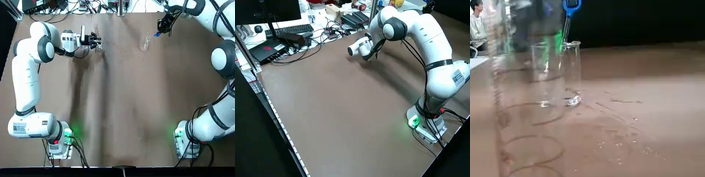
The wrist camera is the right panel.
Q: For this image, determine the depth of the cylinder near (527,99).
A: Around 0.111 metres.
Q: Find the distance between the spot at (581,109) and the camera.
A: It's roughly 0.549 metres from the lens.
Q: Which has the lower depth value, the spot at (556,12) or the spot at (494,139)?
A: The spot at (556,12) is closer to the camera.
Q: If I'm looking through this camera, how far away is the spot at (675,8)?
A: Close to 1.472 metres.
